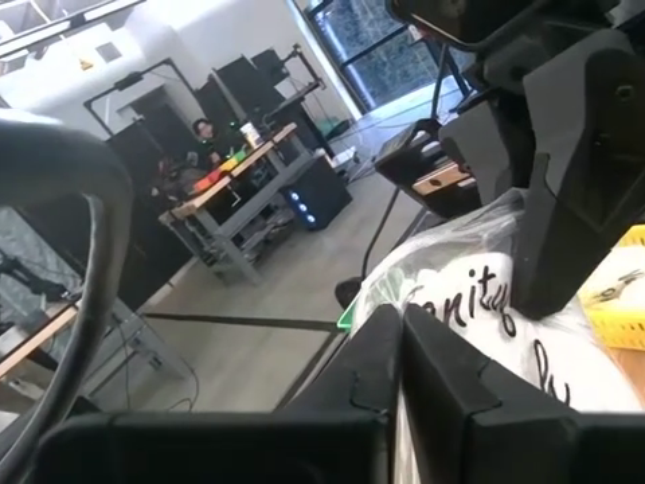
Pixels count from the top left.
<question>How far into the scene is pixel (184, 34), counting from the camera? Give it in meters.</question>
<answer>4.50 meters</answer>
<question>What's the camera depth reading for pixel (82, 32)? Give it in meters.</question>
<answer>4.19 meters</answer>
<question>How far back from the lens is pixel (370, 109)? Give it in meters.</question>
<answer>5.38 meters</answer>
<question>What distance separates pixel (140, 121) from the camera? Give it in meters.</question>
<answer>3.95 meters</answer>
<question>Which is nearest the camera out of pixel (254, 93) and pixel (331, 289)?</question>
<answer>pixel (331, 289)</answer>
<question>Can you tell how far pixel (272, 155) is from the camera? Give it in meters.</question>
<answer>3.91 meters</answer>
